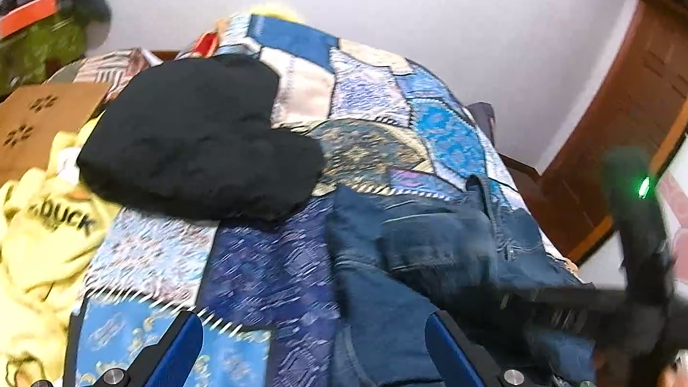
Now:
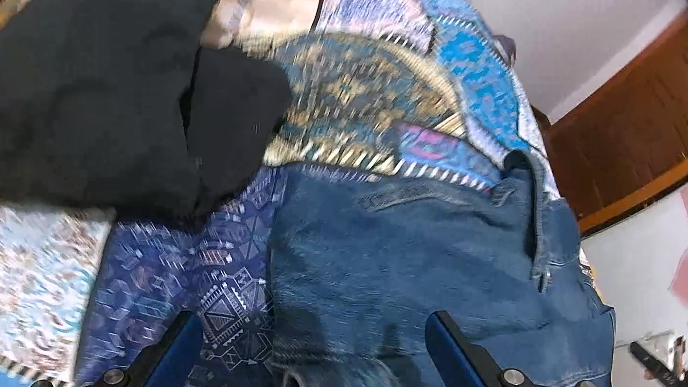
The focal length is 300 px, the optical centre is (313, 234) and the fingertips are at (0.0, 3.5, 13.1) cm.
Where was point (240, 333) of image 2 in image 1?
[314, 268]
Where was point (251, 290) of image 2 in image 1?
[318, 249]
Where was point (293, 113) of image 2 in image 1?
[327, 169]
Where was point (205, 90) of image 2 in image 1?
[277, 150]
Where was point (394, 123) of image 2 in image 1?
[387, 169]
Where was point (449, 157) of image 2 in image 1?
[424, 184]
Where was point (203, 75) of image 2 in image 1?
[274, 141]
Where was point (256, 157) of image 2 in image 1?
[309, 191]
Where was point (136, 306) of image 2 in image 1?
[241, 268]
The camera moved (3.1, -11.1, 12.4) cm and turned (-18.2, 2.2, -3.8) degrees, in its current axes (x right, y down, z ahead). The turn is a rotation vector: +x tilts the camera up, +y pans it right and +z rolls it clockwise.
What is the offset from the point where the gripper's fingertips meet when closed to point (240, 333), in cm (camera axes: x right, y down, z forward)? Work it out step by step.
Match in image 1: (314, 268)
Lens distortion: small
Corrected for the turn = (314, 268) rotated by (18.2, -2.2, 3.8) degrees = (303, 171)
Shift in y = 171 − 333 = -162 px
Pixels from centre = 171 − 234 = -63 px
Depth = (focal length × move down − pixels from centre × move ahead) ÷ shift = (300 × (-11.1) − (-63) × 12.4) ÷ (-162) = (-3330 − (-781.2)) ÷ (-162) = -2548.8 ÷ (-162) = 15.7 cm
Right of the camera ≈ -4.1 cm
Down from the camera ≈ 5.5 cm
From the fingertips = (right, down, depth) − fingertips = (-4.1, 5.5, 15.7) − (0.0, 3.5, 13.1) = (-4.1, 2.0, 2.6) cm
Between the fingers? no
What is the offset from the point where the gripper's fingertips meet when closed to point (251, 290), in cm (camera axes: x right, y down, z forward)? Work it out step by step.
Match in image 1: (318, 249)
Lens distortion: small
Corrected for the turn = (318, 249) rotated by (18.2, -2.2, 3.8) degrees = (309, 152)
Shift in y = 152 − 290 = -138 px
Pixels from centre = 152 − 234 = -82 px
Depth = (focal length × move down − pixels from centre × move ahead) ÷ shift = (300 × (-11.1) − (-82) × 12.4) ÷ (-138) = (-3330 − (-1016.8)) ÷ (-138) = -2313.2 ÷ (-138) = 16.8 cm
Right of the camera ≈ -3.6 cm
Down from the camera ≈ 3.2 cm
From the fingertips = (right, down, depth) − fingertips = (-3.6, 3.2, 16.8) − (0.0, 3.5, 13.1) = (-3.6, -0.3, 3.7) cm
Between the fingers? no
